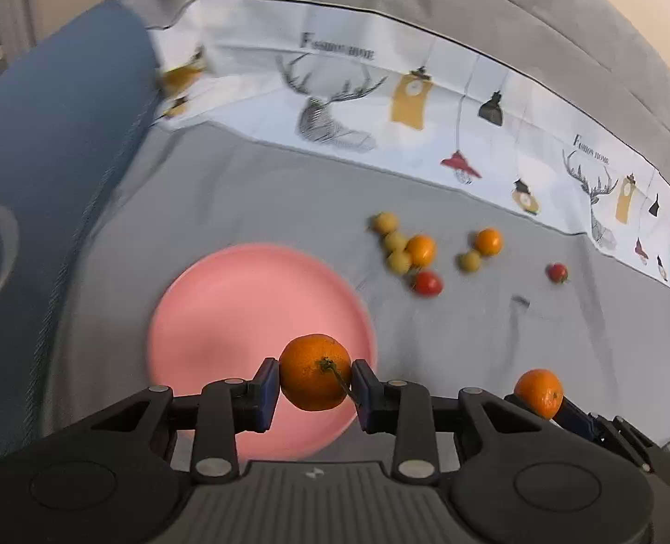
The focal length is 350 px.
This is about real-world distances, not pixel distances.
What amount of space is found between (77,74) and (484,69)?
24.49 inches

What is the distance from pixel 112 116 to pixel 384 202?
1.173 ft

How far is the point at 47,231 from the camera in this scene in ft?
0.704

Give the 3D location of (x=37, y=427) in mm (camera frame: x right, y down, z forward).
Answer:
(-241, 125, 180)

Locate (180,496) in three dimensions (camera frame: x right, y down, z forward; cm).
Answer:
(-2.7, 4.0, 4.7)

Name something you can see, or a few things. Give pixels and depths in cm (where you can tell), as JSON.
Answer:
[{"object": "mandarin", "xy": [316, 371], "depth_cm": 13.0}, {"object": "bedspread", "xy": [234, 197], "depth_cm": 38.5}, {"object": "white band", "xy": [418, 112]}, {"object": "plate", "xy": [234, 326], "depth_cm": 30.4}]

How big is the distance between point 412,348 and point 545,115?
1.878 feet

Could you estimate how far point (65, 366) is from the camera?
0.717 feet

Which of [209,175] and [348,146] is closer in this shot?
[209,175]

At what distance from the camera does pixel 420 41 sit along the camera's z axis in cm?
46.3

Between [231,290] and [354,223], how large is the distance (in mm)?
175

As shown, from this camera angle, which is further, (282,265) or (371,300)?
(371,300)

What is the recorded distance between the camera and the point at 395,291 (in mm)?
382

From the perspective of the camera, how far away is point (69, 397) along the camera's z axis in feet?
0.687

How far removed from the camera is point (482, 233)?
1.440ft

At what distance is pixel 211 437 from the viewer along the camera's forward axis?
2.67 inches

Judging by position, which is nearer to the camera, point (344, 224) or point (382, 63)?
point (344, 224)

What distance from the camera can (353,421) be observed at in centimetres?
29.2
